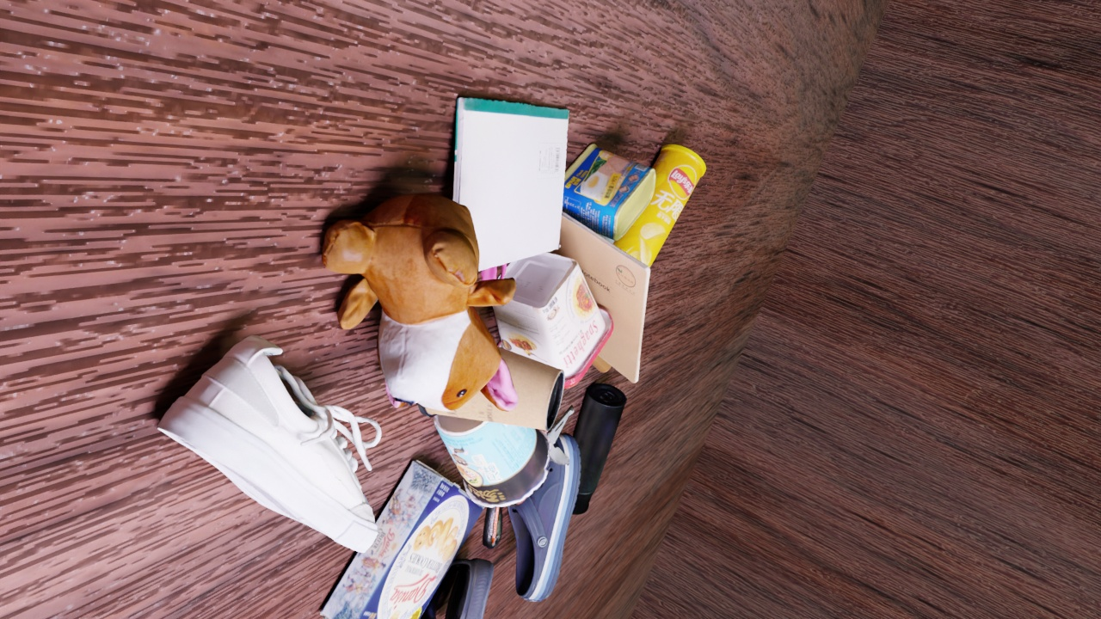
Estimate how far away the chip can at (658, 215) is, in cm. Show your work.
Edges: (690, 148), (629, 254)
Real size across the view ≈ 17.3 cm
Size in the image = √((690 - 629)² + (254 - 148)²) = 122 px
Focal length ≈ 790 px
Depth = focal length × real size / size in the image = 790 × 17.3 / 122 = 112.0 cm
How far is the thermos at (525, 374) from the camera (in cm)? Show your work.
Edges: (424, 409), (550, 427)
Real size across the view ≈ 12.4 cm
Size in the image = √((550 - 424)² + (427 - 409)²) = 127 px
Depth = focal length × real size / size in the image = 790 × 12.4 / 127 = 77.1 cm
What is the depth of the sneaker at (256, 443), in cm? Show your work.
Edges: (180, 397), (375, 540)
Real size across the view ≈ 18.1 cm
Size in the image = √((375 - 180)² + (540 - 397)²) = 242 px
Depth = focal length × real size / size in the image = 790 × 18.1 / 242 = 59.1 cm
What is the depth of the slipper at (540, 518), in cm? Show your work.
Edges: (563, 434), (524, 599)
Real size across the view ≈ 25.6 cm
Size in the image = √((563 - 524)² + (599 - 434)²) = 170 px
Depth = focal length × real size / size in the image = 790 × 25.6 / 170 = 119.0 cm
